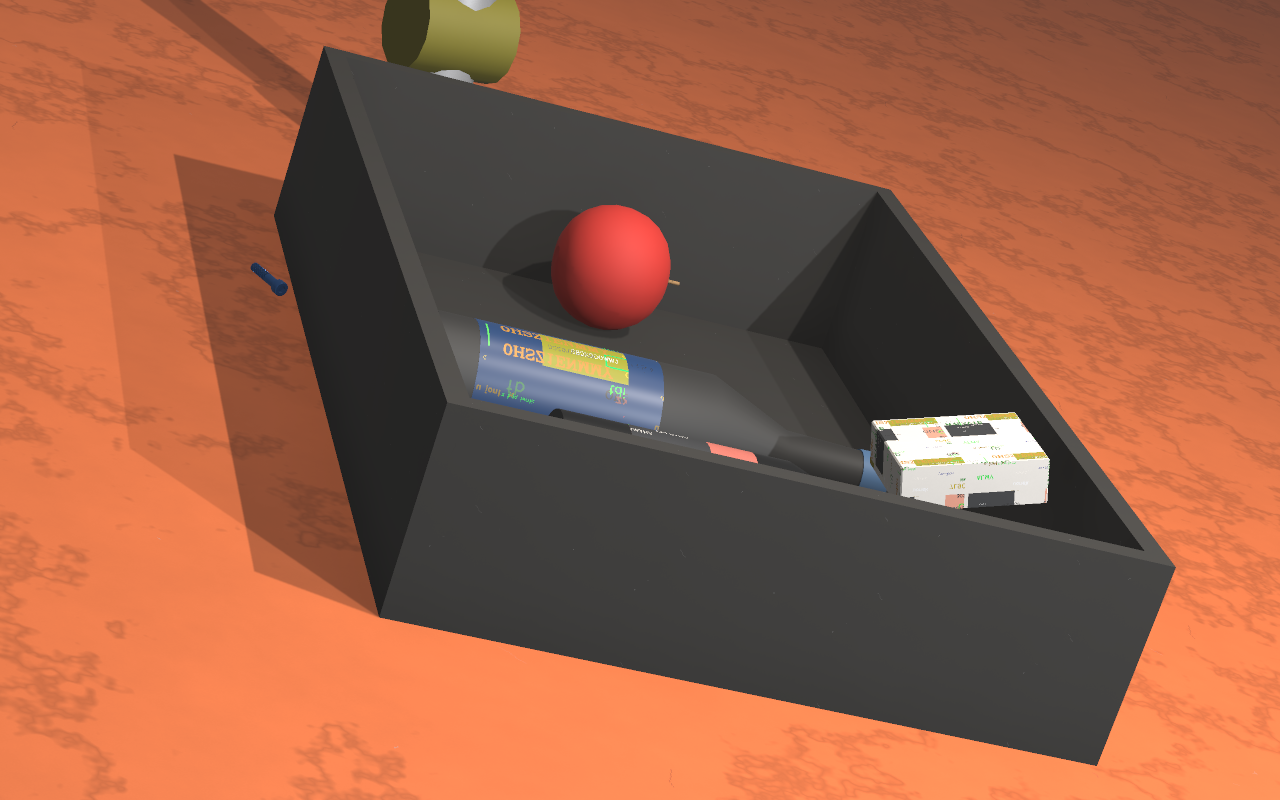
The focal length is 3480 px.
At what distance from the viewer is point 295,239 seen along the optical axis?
2192 mm

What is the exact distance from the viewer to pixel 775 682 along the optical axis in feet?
5.903

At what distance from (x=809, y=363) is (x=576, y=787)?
75.1 cm

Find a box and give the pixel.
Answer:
(960, 460)

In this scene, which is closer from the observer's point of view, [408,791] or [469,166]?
[408,791]

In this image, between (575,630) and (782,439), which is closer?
(575,630)

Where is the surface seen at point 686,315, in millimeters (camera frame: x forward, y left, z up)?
(2353, -31, 57)

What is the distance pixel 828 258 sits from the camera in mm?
2356

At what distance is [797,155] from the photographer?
286.2 centimetres

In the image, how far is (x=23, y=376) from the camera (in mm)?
1892

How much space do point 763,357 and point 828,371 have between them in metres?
0.048

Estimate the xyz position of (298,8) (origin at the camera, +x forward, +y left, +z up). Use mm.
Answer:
(2799, 275, 315)

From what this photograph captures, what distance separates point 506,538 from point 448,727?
0.126 m

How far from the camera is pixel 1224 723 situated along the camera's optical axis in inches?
77.63

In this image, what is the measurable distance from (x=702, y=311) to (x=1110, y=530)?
54.3 centimetres

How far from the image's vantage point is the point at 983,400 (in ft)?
6.835

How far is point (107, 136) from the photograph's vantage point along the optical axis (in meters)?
2.332

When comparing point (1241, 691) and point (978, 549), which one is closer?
point (978, 549)
